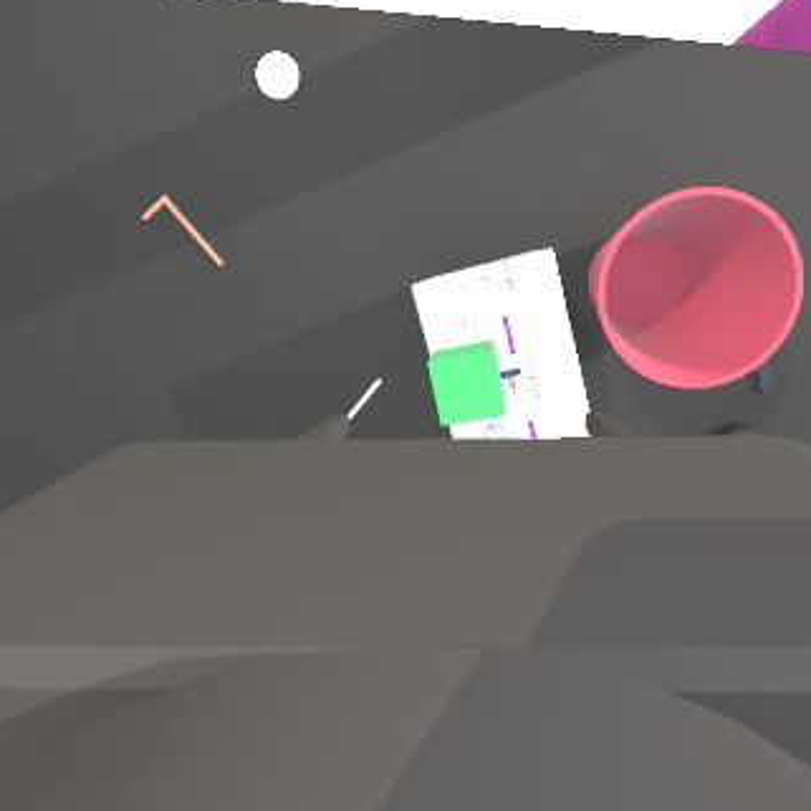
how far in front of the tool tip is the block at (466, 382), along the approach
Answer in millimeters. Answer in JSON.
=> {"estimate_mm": 59}
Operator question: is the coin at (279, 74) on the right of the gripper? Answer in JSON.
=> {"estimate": false}
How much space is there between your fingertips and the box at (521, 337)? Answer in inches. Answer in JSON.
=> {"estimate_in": 3.5}
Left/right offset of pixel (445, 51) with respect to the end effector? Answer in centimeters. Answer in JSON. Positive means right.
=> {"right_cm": -1.5}
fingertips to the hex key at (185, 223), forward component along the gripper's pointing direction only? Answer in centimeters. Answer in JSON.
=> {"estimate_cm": 18.0}
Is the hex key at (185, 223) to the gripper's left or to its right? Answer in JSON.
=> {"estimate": "left"}
